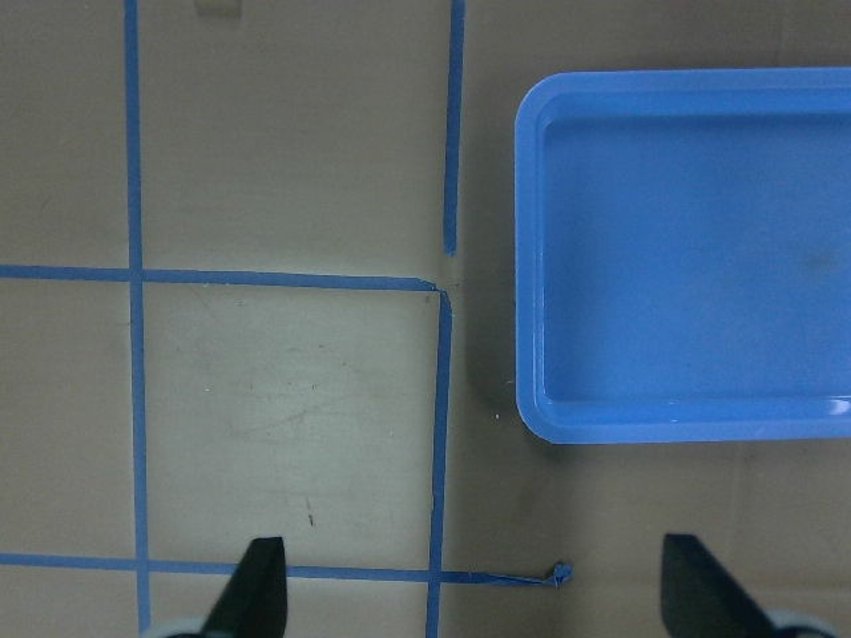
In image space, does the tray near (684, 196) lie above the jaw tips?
Yes.
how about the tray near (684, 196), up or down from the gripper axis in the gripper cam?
Up.
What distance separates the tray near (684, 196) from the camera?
About 466mm.
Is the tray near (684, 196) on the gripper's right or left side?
Right.
